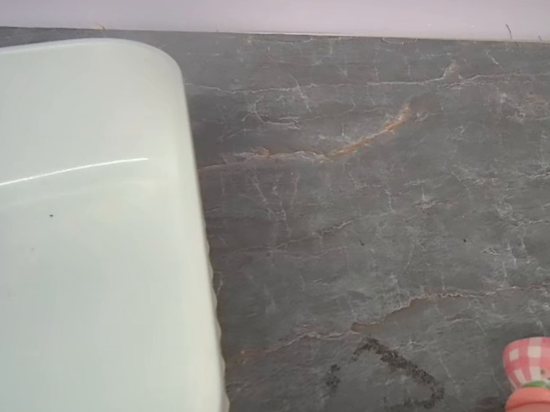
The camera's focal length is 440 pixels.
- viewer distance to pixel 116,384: 20cm
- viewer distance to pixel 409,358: 18cm
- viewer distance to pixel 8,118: 28cm
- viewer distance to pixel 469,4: 39cm
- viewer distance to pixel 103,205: 27cm
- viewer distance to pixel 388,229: 23cm
